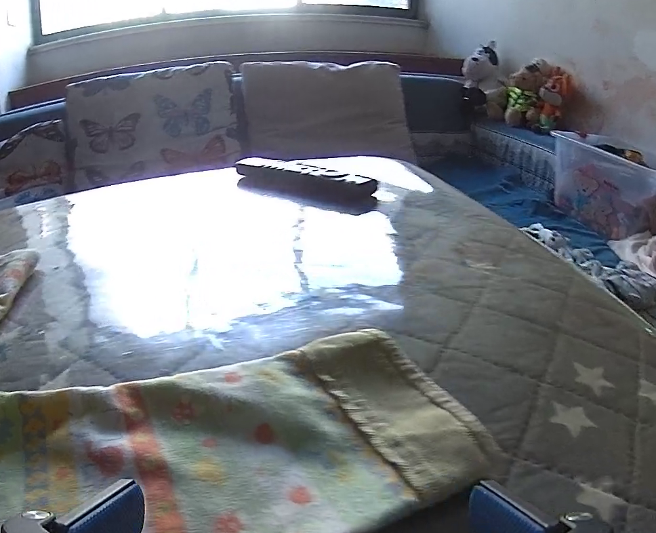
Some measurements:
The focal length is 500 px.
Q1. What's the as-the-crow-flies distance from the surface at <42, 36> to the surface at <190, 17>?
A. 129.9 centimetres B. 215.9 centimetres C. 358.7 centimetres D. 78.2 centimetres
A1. D

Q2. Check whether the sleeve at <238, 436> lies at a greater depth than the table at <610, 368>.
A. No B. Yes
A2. A

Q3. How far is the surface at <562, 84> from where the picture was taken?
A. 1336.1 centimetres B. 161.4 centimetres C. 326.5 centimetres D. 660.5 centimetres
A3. B

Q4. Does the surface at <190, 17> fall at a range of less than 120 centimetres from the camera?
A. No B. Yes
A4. A

